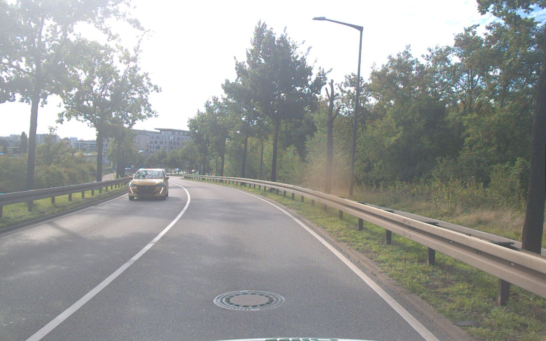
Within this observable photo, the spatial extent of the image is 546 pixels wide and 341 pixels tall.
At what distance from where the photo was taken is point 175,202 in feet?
68.3

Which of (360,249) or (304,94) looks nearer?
(360,249)

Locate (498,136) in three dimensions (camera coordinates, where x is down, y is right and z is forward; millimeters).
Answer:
(-1770, 13098, 27256)

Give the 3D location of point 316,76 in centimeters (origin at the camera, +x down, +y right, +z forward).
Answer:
(-550, 243, 2892)

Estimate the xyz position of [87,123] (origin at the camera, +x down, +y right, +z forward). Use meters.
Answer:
(-2.45, -10.99, 26.57)

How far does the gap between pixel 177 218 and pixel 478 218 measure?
894 centimetres

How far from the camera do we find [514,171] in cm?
2182

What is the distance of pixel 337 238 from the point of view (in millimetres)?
9748

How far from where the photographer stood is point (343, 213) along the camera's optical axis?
1310 cm

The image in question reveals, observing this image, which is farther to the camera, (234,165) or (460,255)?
(234,165)

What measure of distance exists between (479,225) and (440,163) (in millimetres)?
14984

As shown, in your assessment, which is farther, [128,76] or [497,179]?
[128,76]

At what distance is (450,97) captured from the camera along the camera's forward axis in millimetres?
33215

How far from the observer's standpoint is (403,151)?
34.2 meters

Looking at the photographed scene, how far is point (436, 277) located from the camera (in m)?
6.14

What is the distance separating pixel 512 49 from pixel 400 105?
31561 millimetres

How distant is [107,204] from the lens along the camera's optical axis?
62.4ft

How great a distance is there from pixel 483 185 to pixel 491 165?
382 centimetres

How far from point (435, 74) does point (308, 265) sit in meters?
30.5

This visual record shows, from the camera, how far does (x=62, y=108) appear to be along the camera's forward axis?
25.8m

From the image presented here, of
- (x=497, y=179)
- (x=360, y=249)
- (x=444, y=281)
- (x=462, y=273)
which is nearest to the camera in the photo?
(x=444, y=281)

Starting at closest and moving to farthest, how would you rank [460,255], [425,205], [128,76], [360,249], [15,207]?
[460,255] → [360,249] → [15,207] → [425,205] → [128,76]

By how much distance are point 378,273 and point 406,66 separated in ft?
115
